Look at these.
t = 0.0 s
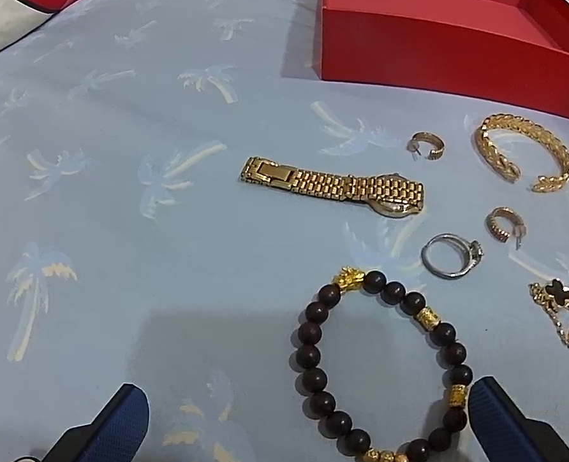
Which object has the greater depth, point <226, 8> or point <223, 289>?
It would be point <226, 8>.
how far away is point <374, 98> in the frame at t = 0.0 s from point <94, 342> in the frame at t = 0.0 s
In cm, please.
Roughly 19.1 centimeters in a straight line.
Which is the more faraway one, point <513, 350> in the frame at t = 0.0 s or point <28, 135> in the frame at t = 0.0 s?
Probably point <28, 135> in the frame at t = 0.0 s.
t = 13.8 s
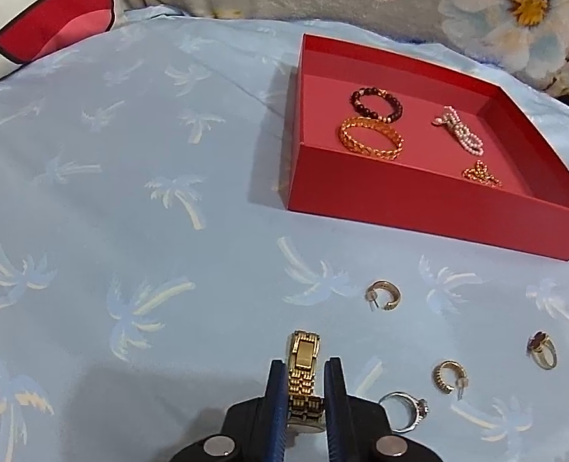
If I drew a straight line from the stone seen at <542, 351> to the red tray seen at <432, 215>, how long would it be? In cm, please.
Approximately 11.2 centimeters.
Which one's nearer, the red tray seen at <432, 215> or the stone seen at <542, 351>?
The stone is closest.
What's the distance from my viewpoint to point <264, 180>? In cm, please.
Close to 26.6 centimeters.
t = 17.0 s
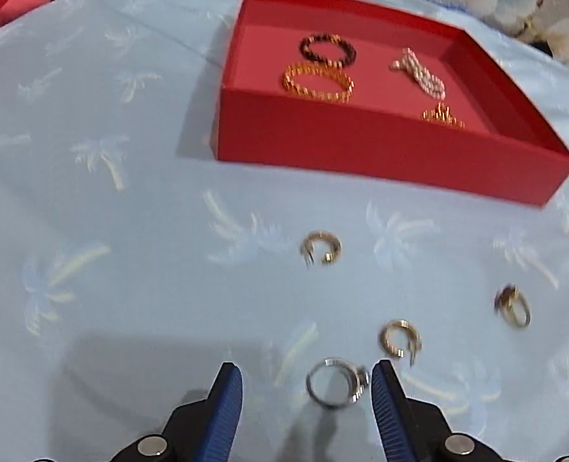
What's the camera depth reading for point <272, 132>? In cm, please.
It's 20.7 centimeters away.
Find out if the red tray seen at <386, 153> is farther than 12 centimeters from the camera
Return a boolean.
true
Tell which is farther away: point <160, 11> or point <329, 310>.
I think point <160, 11>.
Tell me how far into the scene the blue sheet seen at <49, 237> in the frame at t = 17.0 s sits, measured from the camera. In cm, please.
It's roughly 16.9 centimeters from the lens.
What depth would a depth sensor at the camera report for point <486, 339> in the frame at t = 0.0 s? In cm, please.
It's 12.5 centimeters away.
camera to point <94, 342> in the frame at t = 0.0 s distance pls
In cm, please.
About 13.0 centimeters.
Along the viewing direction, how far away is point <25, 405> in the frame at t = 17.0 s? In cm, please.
It's about 11.6 centimeters away.
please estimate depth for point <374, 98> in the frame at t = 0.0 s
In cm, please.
Depth: 21.7 centimeters.
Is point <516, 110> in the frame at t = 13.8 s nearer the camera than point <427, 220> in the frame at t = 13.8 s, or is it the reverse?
Point <427, 220> in the frame at t = 13.8 s is nearer.
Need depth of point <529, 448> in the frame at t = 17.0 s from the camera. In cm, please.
Somewhere near 13.1 centimeters.
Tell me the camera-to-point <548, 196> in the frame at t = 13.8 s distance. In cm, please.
30.2 centimeters or so.
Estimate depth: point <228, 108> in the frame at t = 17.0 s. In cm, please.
Around 19.5 centimeters.
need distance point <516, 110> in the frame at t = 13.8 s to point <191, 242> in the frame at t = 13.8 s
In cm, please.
Estimated: 36.8 centimeters.
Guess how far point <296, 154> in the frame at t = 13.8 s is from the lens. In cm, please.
Depth: 22.6 centimeters.
